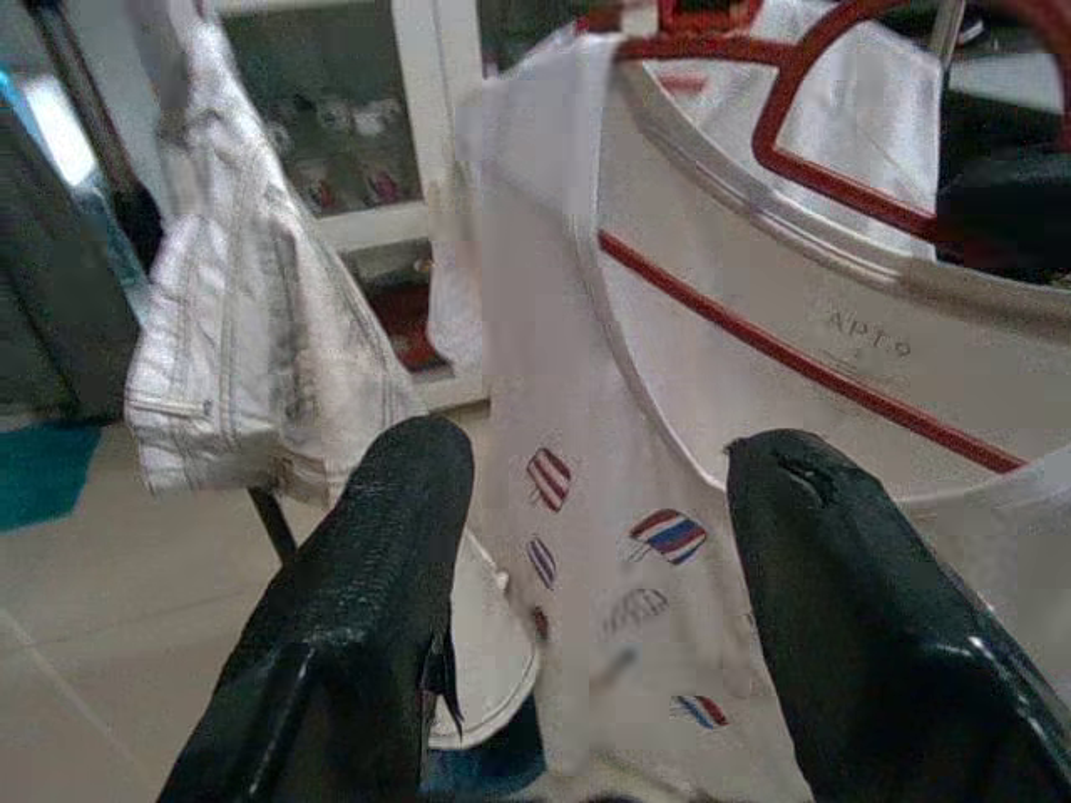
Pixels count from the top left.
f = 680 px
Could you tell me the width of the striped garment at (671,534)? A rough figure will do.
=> About 0.03 metres
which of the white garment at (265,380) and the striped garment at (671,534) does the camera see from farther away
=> The white garment
